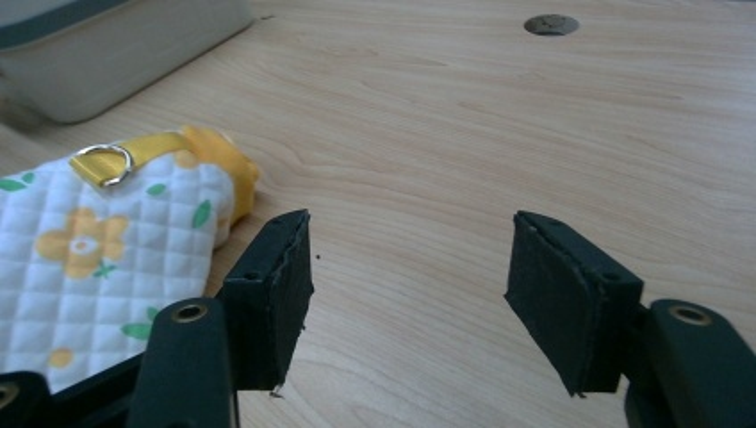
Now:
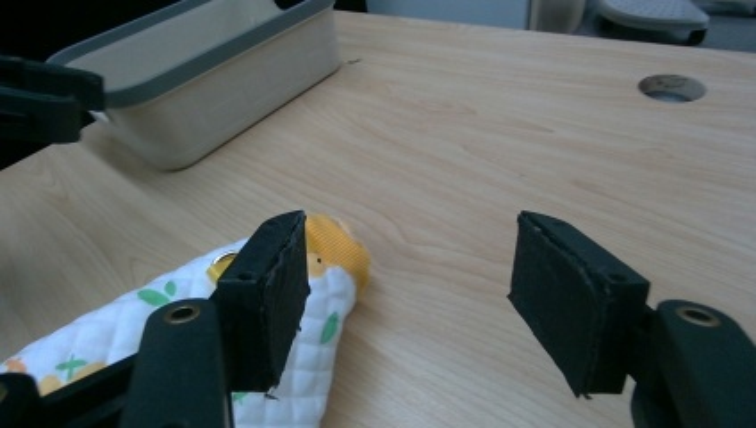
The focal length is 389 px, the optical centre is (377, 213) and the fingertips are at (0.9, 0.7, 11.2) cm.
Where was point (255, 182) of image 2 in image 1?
[159, 127]
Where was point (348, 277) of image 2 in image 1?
[225, 174]
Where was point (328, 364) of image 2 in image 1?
[205, 250]
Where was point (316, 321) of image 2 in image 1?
[186, 207]
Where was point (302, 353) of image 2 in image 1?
[173, 236]
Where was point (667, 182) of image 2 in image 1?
[538, 98]
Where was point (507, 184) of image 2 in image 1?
[399, 110]
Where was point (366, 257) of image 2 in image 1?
[253, 169]
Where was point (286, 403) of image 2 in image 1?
[156, 280]
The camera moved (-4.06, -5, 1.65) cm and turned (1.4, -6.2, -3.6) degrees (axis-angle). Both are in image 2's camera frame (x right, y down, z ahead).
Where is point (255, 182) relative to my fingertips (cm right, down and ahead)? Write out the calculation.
In image 1: (159, 127)
Lens distortion: small
Without the rotation = (159, 127) rotated by (-1.4, 6.2, 3.6) degrees = (217, 130)
Shift in y = 130 - 182 = -52 px
Pixels from centre = 130 - 213 = -83 px
Depth = (focal length × move down - pixels from centre × move ahead) / shift = (389 × (-5) - (-83) × 1.65) / (-52) = (-1945 - (-136.95)) / (-52) = -1808.05 / (-52) = 34.8 cm
Right of the camera = (x - centre x) × depth / focal length = (255 - 377) × 34.8 / 389 = -10.9 cm
Down from the camera = (y - centre y) × depth / focal length = (182 - 213) × 34.8 / 389 = -2.8 cm
From the fingertips = (right, down, depth) - fingertips = (-10.9, -2.8, 34.8) - (0.9, 0.7, 11.2) = (-11.8, -3.5, 23.6) cm
Is that point where the fingertips would close? no
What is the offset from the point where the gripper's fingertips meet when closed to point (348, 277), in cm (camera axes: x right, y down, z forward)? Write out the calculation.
In image 1: (225, 174)
Lens distortion: small
Without the rotation = (225, 174) rotated by (-1.4, 6.2, 3.6) degrees = (274, 177)
Shift in y = 177 - 277 = -100 px
Pixels from centre = 177 - 213 = -36 px
Depth = (focal length × move down - pixels from centre × move ahead) / shift = (389 × (-5) - (-36) × 1.65) / (-100) = (-1945 - (-59.4)) / (-100) = -1885.6 / (-100) = 18.9 cm
Right of the camera = (x - centre x) × depth / focal length = (348 - 377) × 18.9 / 389 = -1.4 cm
Down from the camera = (y - centre y) × depth / focal length = (277 - 213) × 18.9 / 389 = 3.1 cm
From the fingertips = (right, down, depth) - fingertips = (-1.4, 3.1, 18.9) - (0.9, 0.7, 11.2) = (-2.3, 2.4, 7.7) cm
Is that point where the fingertips would close? no
